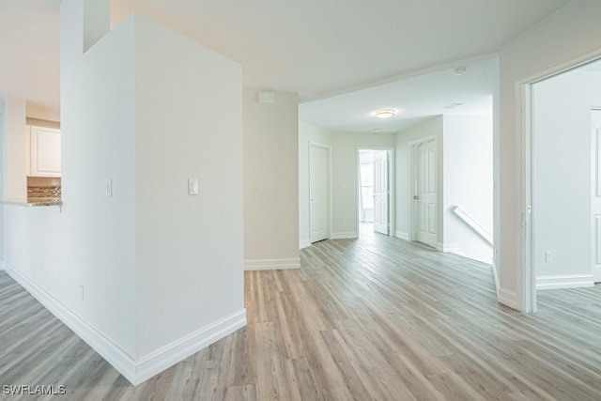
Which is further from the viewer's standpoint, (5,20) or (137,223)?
(5,20)

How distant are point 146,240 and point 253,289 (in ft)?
6.32

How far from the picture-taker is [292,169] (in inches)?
185

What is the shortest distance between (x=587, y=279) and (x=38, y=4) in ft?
20.0

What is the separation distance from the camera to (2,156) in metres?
4.58

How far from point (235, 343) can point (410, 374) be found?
1.24 meters

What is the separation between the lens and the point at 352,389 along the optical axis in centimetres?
180

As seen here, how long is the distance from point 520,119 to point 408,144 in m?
4.34

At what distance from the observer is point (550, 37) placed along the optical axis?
2.63 m

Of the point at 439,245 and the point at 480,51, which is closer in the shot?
the point at 480,51

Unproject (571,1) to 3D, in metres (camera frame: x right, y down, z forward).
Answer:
(2.09, -1.53, 2.42)

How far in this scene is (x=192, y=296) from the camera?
7.27 feet

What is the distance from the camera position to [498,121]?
3.91 m

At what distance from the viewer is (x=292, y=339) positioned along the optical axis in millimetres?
2406

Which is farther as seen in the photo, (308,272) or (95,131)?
(308,272)

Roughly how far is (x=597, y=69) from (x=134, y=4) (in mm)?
4799

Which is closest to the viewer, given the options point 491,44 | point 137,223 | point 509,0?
point 137,223

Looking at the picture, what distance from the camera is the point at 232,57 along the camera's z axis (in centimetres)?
348

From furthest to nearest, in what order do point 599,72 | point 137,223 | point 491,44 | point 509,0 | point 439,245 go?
point 439,245
point 599,72
point 491,44
point 509,0
point 137,223

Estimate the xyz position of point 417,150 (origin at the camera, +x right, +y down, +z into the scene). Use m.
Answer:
(2.62, -1.11, 7.04)

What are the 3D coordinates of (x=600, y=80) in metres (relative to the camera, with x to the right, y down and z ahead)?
(3.56, -1.43, 3.73)

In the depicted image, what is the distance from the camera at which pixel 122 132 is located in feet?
6.31

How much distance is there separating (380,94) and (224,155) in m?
3.10
